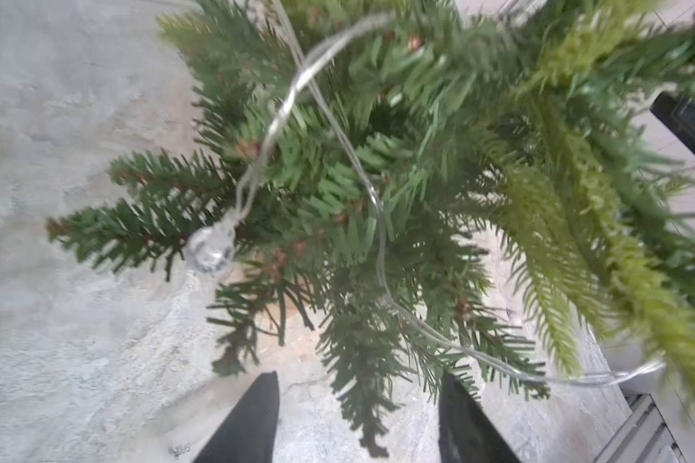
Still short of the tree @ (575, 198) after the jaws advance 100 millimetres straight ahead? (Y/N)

N

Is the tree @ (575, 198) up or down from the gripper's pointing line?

Up

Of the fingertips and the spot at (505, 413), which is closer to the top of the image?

The fingertips

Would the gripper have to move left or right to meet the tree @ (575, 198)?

Right

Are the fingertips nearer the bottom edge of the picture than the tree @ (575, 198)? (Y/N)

Y

